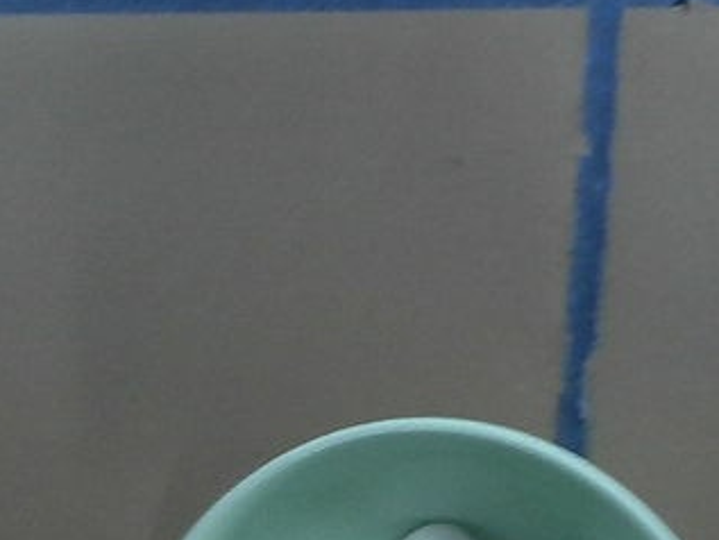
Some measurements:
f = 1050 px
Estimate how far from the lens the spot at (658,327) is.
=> ~10 in
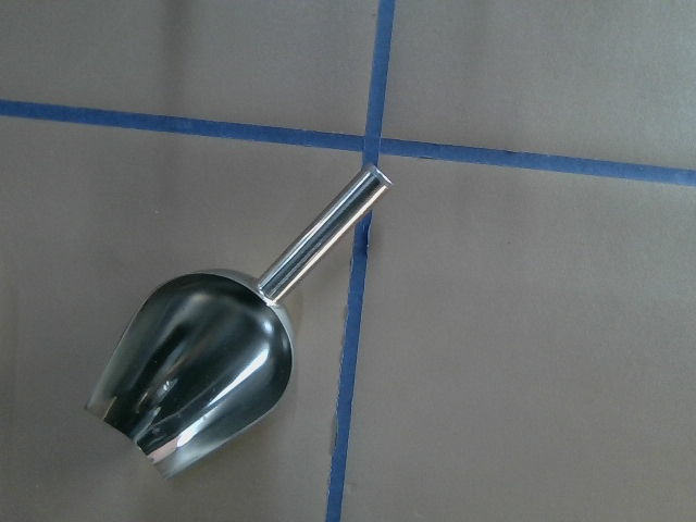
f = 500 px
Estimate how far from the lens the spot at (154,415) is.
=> ~12 in
